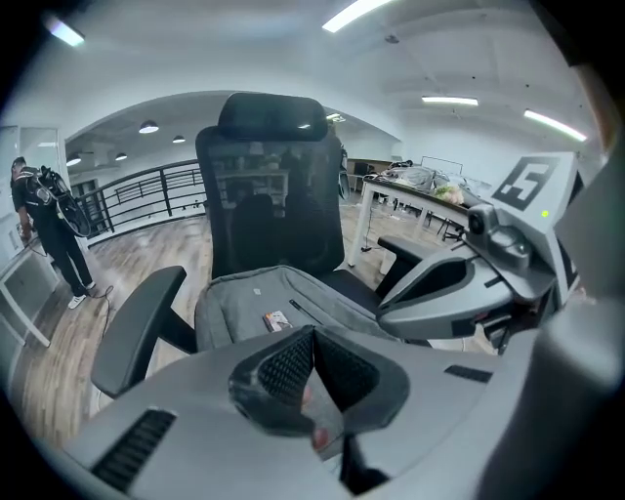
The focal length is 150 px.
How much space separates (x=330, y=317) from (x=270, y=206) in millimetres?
373

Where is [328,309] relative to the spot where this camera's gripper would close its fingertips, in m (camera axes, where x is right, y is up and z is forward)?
(0.030, -0.084, 0.222)

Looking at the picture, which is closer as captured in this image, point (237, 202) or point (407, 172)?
point (237, 202)

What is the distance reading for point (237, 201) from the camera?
1.362 feet

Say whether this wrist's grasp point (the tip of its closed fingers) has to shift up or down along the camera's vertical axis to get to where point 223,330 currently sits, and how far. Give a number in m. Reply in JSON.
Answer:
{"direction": "down", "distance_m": 0.095}

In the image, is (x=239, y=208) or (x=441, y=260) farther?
(x=239, y=208)

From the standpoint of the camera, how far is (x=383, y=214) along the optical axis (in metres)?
3.266

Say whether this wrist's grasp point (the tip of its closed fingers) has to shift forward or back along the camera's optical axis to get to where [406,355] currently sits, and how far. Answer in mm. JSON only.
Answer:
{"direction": "back", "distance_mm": 55}

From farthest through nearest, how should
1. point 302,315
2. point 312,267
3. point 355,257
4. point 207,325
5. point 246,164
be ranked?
point 355,257 > point 312,267 > point 246,164 > point 302,315 > point 207,325

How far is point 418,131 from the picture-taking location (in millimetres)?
3152

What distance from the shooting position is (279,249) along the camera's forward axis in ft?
1.597

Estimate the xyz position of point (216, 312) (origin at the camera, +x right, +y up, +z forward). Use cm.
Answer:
(-20.1, -13.0, 26.2)

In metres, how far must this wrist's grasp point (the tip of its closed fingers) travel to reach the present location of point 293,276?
0.338

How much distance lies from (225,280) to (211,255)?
130.3cm

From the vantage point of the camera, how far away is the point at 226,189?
1.303ft

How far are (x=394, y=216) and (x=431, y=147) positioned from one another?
8.775 ft

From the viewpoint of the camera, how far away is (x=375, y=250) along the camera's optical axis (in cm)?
171.8

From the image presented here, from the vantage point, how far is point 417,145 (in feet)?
11.122

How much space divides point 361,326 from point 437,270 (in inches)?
8.18

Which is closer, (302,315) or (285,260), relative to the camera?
(302,315)

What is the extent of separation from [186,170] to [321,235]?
3284 mm

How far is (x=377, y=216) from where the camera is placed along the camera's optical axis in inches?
121.16

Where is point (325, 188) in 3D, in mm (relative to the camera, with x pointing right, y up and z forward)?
(49, 230, 516)

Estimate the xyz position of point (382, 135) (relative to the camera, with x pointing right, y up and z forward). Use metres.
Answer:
(2.306, 3.836, 3.841)

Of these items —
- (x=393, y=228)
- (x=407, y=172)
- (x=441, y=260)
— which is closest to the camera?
(x=441, y=260)

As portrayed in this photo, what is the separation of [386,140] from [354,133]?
1.084m

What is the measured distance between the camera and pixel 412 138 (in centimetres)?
339.3
